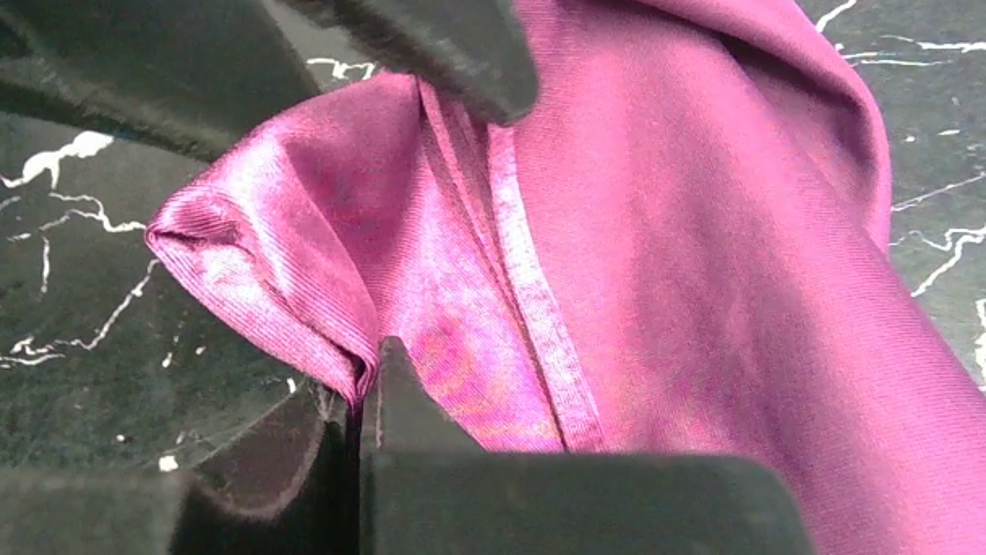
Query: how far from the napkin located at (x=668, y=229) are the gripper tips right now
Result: 3 inches
